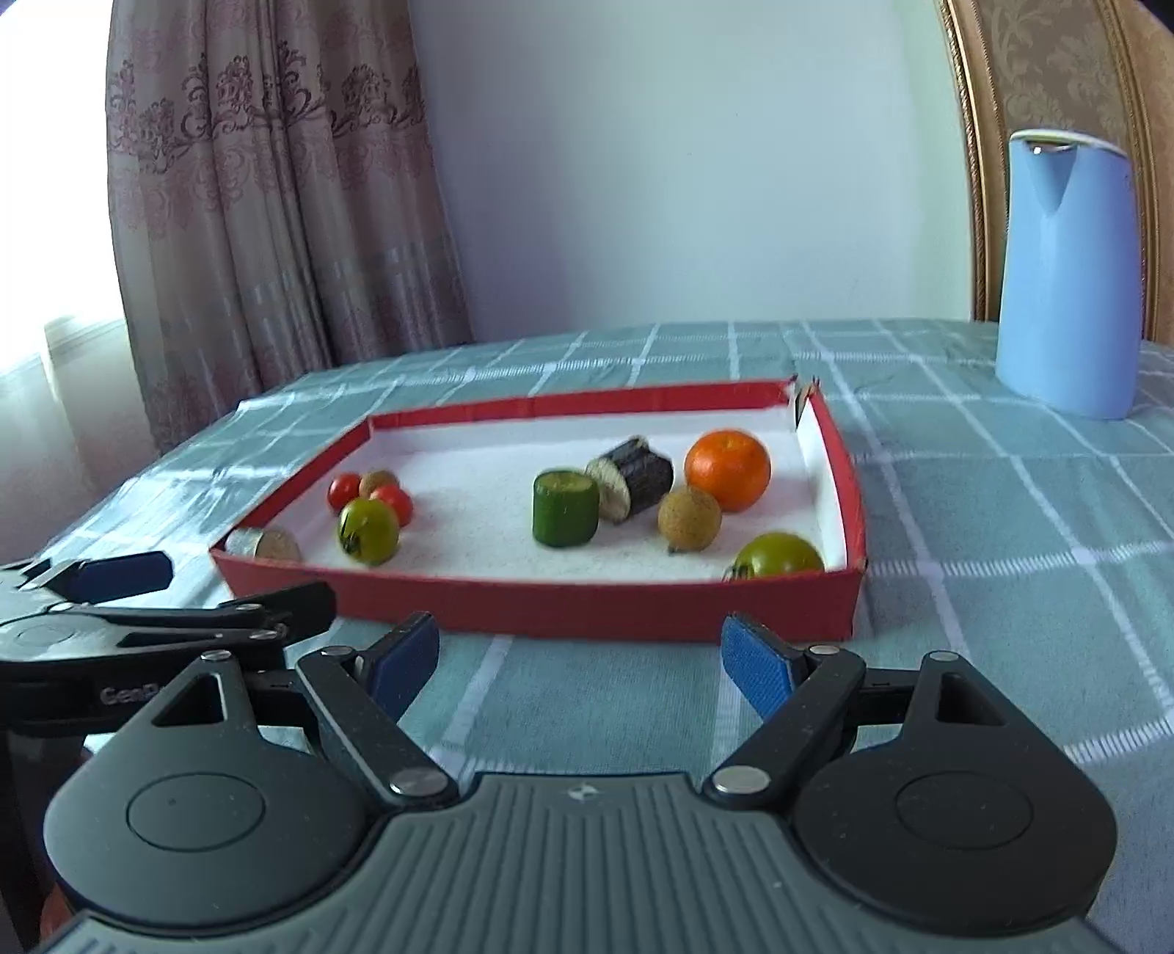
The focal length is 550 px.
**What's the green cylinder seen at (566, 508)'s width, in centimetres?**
Just about 3 centimetres.

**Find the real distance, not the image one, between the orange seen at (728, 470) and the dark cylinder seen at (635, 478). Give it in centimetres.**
The distance is about 5 centimetres.

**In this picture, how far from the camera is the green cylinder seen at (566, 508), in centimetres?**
The camera is 26 centimetres from the green cylinder seen at (566, 508).

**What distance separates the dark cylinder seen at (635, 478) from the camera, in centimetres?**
Roughly 27 centimetres.

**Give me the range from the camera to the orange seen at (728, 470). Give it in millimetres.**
It's about 260 millimetres away.

